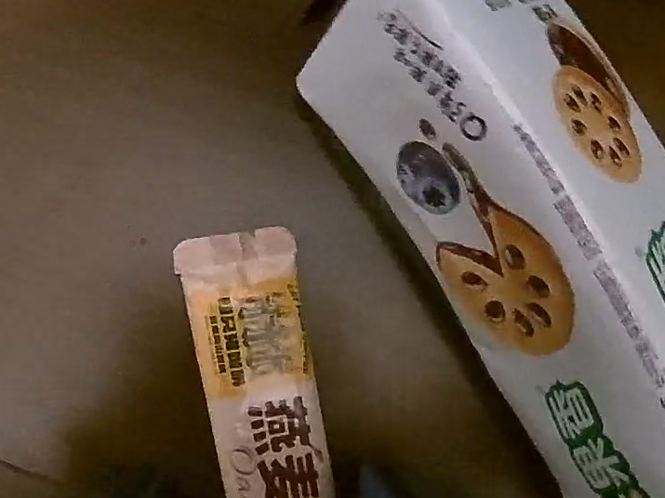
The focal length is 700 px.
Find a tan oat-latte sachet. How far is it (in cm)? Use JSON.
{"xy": [268, 436], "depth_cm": 15.2}
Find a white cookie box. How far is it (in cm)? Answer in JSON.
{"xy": [561, 250], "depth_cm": 12.0}
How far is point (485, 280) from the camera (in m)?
0.138
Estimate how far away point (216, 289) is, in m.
0.152
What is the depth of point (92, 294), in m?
0.158
